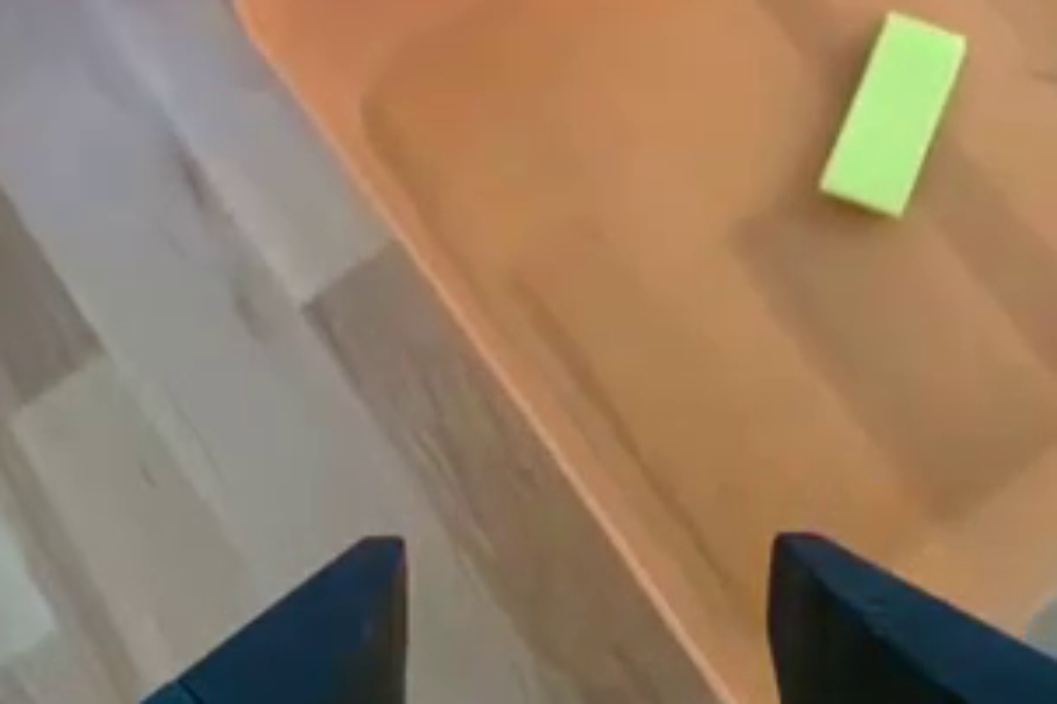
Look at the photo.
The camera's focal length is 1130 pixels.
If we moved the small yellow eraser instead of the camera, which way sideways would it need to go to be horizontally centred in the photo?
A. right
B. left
B. left
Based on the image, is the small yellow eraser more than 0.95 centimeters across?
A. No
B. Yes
B. Yes
